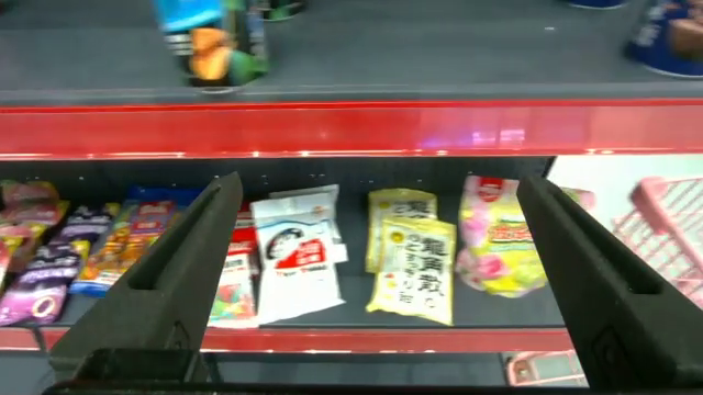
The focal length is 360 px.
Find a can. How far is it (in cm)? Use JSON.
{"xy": [213, 27], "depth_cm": 23.7}
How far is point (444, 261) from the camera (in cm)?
62.6
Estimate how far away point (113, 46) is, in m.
0.338
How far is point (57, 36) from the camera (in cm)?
36.4
